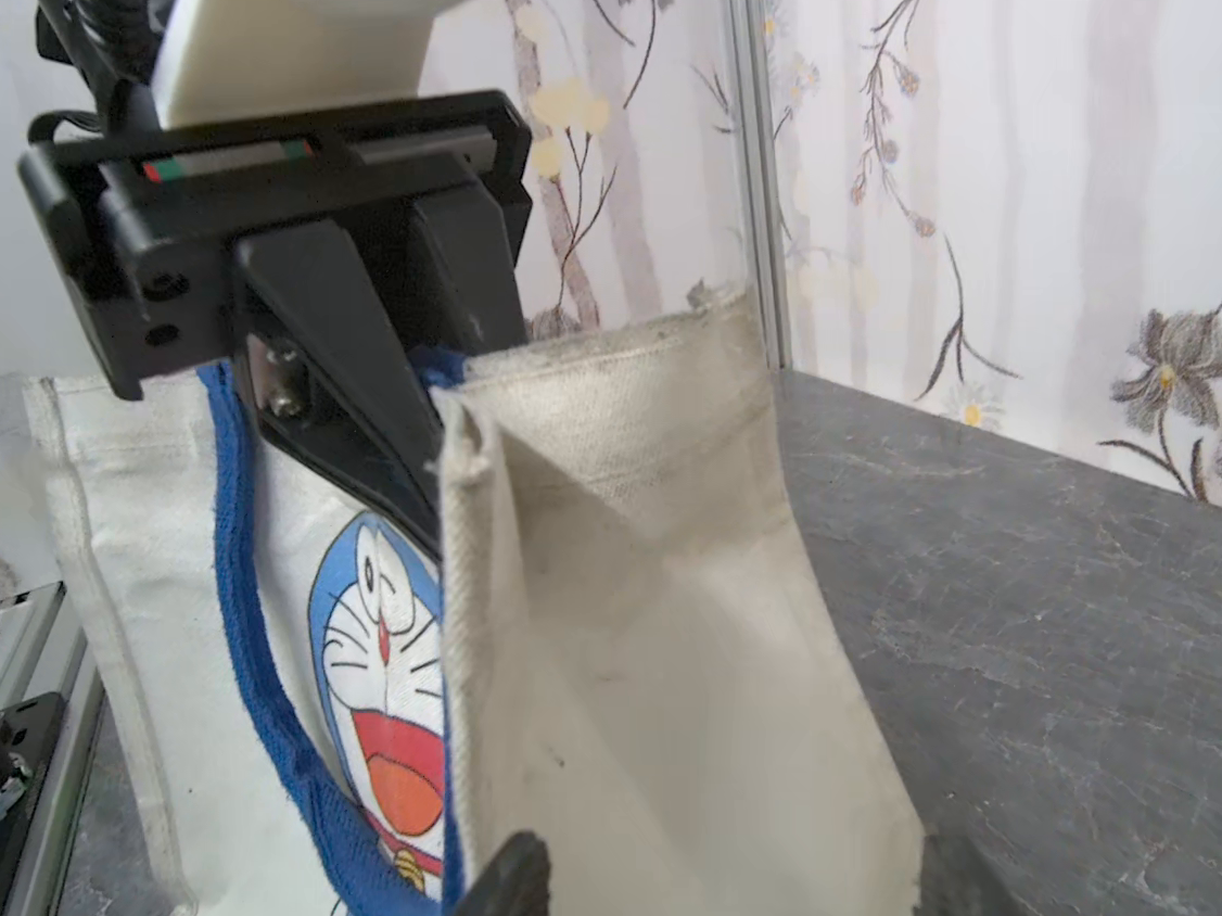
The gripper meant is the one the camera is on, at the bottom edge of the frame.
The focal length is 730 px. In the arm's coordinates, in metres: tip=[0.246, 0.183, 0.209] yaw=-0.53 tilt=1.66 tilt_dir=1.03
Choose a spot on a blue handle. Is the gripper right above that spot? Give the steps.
Blue handle: pixel (239, 549)
Going straight down, the gripper lands: below the image
Error right in the image: about -0.139 m
Error up in the image: about 0.112 m
Image right, in the arm's axes = (cos(yaw), sin(yaw)) = (cos(-0.53), sin(-0.53)) = (0.863, -0.506)
Image up, in the arm's axes = (-sin(yaw), cos(yaw)) = (0.506, 0.863)
Move = error right * image right + error up * image up = -0.139 * (0.863, -0.506) + 0.112 * (0.506, 0.863) = (-0.063, 0.167) m
Target = tip + move = (0.246, 0.183) + (-0.063, 0.167) = (0.183, 0.350) m
Length of the move = sqrt((-0.063)^2 + 0.167^2) = 0.178 m
Lined up (within 0.02 m)? 0.178 >= 0.02, so no
